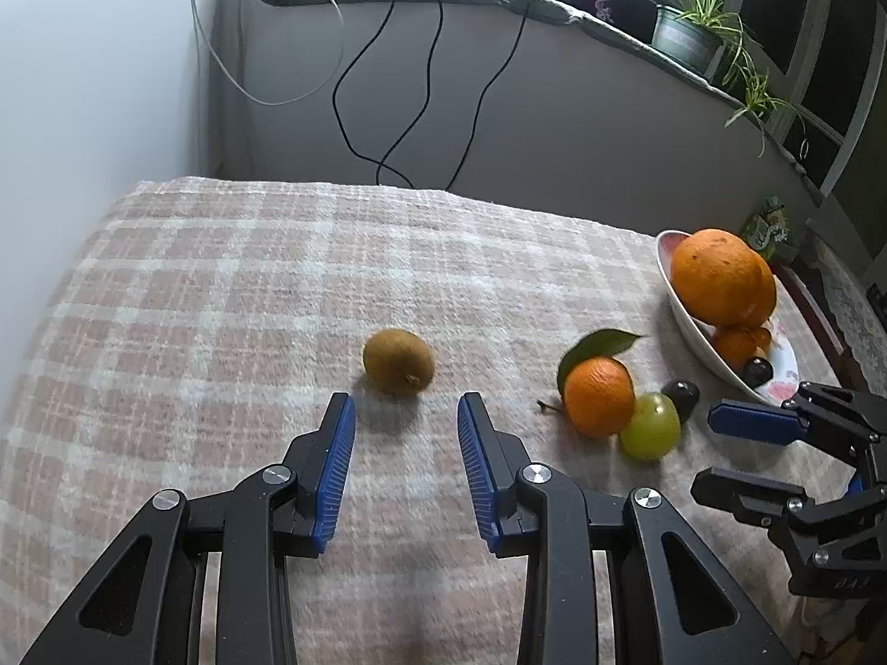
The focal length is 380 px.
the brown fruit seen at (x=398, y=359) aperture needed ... 2.8 cm
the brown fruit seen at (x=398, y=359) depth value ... 14.5 cm
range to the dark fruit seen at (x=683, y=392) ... 16.2 cm
